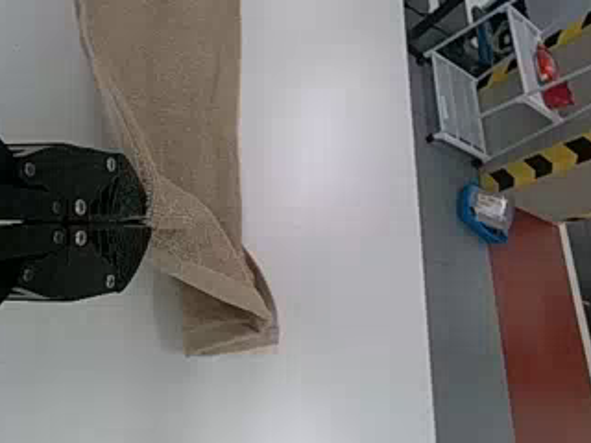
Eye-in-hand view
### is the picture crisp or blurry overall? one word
blurry

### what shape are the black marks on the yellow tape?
slanted stripes

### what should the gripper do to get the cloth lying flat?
pull the folded end out straight

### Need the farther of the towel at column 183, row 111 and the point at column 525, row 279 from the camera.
the point at column 525, row 279

